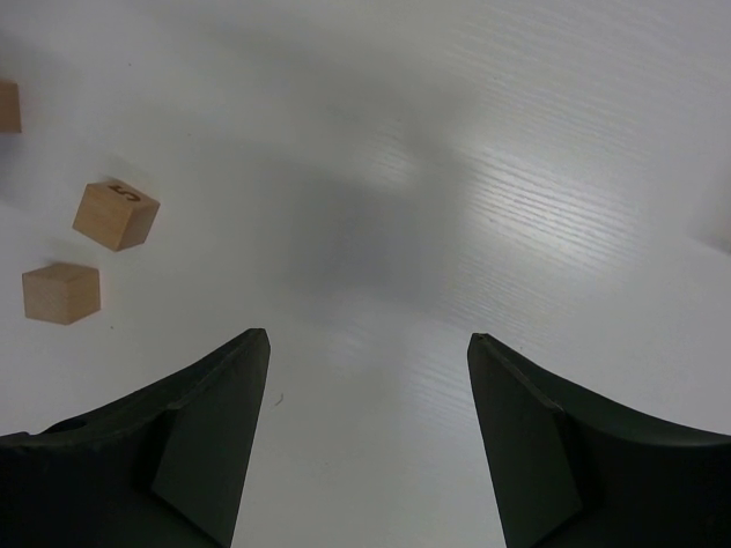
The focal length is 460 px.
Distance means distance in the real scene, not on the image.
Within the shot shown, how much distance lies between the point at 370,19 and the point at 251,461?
29.7cm

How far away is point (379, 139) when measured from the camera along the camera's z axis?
258mm

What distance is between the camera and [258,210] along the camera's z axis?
27.8cm

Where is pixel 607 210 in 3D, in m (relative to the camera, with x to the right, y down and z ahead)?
(0.137, -0.036, 0.253)

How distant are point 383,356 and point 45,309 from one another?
0.212 metres

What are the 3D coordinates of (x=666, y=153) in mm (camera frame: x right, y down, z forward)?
(163, -65, 242)

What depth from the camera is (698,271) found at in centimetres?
25.5

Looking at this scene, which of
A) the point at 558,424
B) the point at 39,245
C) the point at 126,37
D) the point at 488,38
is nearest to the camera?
the point at 558,424

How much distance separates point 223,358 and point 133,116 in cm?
22.2

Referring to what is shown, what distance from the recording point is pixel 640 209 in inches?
9.88

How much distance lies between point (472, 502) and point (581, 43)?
29.3 centimetres

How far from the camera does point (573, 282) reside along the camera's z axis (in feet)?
0.872

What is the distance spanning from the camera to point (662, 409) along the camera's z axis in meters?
0.279

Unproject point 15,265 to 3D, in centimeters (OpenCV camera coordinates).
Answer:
(-23.8, -0.6, 30.9)

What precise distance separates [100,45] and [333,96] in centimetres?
14.0

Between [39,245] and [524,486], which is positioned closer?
[524,486]

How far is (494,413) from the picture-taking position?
11.6 cm

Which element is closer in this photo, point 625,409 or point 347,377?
point 625,409

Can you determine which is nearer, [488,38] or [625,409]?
[625,409]

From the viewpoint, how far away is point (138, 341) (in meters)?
0.313

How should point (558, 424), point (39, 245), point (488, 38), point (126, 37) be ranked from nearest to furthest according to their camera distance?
point (558, 424) → point (488, 38) → point (126, 37) → point (39, 245)

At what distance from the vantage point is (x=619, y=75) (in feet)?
0.772

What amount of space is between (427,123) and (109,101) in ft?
0.621
